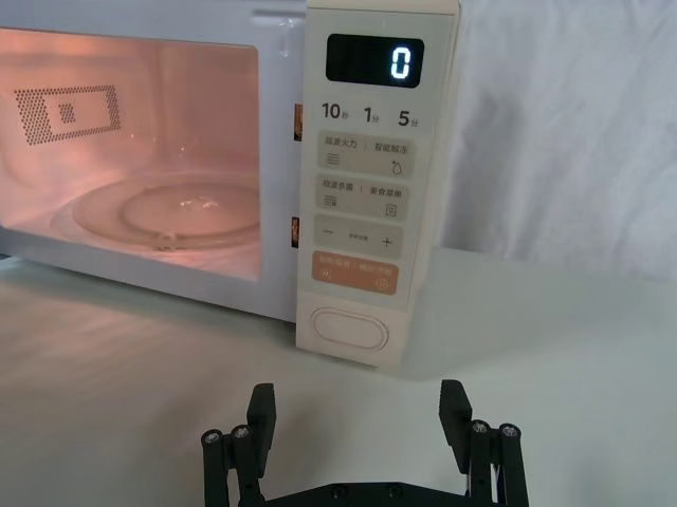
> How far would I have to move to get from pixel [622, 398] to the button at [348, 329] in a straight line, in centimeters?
22.0 centimeters.
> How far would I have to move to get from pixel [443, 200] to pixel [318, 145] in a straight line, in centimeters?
40.2 centimeters.
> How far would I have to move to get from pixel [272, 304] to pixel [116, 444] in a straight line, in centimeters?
13.4 centimeters.
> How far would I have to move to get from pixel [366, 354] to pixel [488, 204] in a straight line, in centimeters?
37.7 centimeters.
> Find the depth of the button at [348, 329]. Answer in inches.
11.9 inches.
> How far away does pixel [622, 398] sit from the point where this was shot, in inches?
12.5 inches.
